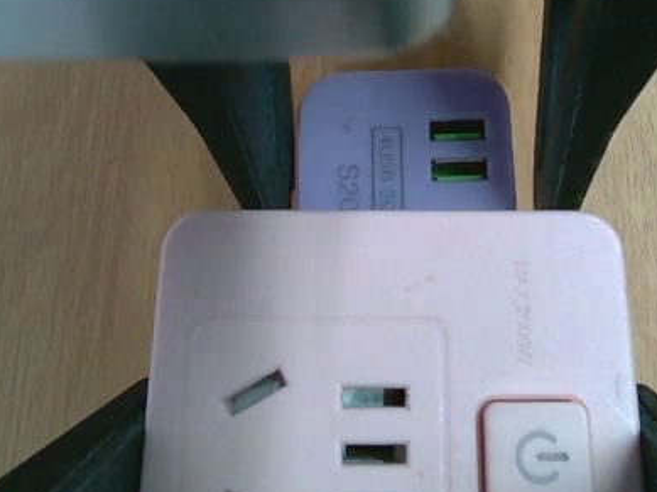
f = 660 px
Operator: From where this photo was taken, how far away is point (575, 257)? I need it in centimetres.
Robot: 8.1 centimetres
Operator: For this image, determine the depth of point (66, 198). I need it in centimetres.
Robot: 19.2 centimetres
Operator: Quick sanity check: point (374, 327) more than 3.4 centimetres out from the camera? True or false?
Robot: true
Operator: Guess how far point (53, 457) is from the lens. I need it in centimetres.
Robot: 7.5 centimetres
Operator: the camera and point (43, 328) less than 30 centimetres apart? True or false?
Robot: true
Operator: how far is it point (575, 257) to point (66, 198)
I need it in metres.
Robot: 0.153 metres
